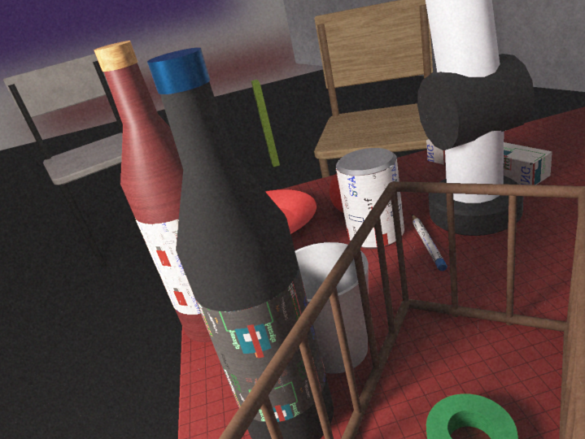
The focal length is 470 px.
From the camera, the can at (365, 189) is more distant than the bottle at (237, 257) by eleven inches.
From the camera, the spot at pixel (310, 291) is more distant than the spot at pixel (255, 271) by seven inches.
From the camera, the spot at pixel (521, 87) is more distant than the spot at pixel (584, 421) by twelve inches.
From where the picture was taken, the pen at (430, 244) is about twenty-two inches away.
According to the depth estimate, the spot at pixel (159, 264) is eighteen inches from the camera.
